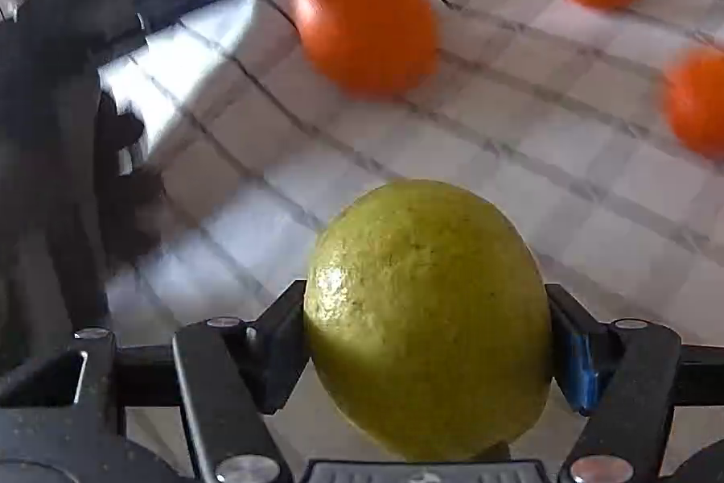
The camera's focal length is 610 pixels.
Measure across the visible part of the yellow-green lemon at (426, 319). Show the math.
Actual span ≈ 4.8 cm
Endpoints: (304, 323), (549, 317)
Span in pixels = √((549 - 304)² + (323 - 317)²) = 245 px
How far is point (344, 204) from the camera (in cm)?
27.0
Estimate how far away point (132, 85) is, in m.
0.369
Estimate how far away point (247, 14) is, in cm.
32.9
